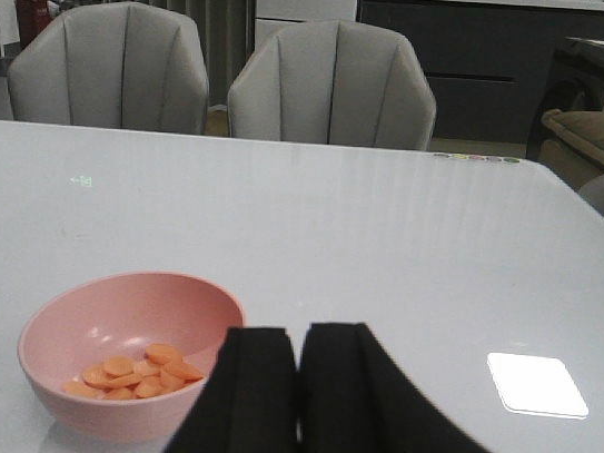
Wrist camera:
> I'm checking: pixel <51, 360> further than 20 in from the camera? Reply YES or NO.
NO
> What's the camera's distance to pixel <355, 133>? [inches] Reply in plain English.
Its depth is about 52.2 in.
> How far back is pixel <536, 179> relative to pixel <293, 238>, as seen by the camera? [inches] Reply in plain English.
The gap is 9.0 in.
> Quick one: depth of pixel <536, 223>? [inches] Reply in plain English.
It's about 26.9 in away.
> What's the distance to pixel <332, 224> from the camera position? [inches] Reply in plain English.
Pixel <332, 224> sits about 25.0 in away.
